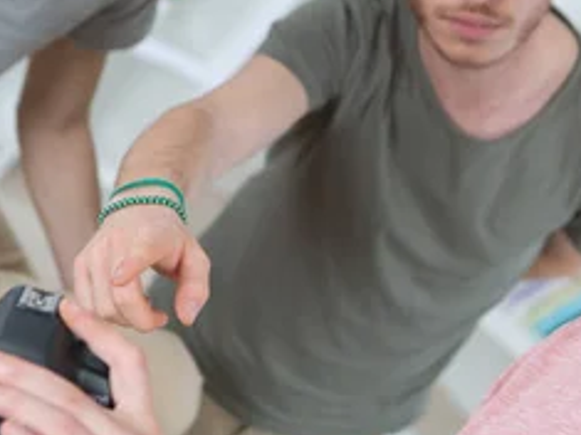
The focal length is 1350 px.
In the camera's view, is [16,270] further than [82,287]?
Yes

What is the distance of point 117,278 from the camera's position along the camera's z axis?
1024 millimetres

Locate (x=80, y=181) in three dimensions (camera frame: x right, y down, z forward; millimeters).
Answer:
(-290, -50, 1866)

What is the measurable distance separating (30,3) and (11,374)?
83 centimetres

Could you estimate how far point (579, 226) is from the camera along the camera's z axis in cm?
187

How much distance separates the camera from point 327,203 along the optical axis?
66.2 inches

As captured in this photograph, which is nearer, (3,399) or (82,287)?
(3,399)

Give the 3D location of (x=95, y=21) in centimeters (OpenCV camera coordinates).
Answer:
(-25, -25, 172)

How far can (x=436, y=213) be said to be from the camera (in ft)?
5.46

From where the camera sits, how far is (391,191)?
5.38 ft

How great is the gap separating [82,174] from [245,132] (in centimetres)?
49

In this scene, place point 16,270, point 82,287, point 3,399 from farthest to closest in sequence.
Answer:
1. point 16,270
2. point 82,287
3. point 3,399

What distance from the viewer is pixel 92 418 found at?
776 millimetres

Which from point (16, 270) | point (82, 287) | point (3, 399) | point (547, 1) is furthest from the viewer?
point (16, 270)

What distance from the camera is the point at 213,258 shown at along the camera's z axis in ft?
5.99

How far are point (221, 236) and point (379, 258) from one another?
10.3 inches

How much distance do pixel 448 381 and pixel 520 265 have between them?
1.78 m

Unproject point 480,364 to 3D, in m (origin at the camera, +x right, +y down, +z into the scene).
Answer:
(0.49, 0.38, 3.47)

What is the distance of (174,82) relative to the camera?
11.8 feet

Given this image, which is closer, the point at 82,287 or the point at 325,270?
the point at 82,287

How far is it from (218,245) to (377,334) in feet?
0.85

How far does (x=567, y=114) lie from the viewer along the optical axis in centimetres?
165

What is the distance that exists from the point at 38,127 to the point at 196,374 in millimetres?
436
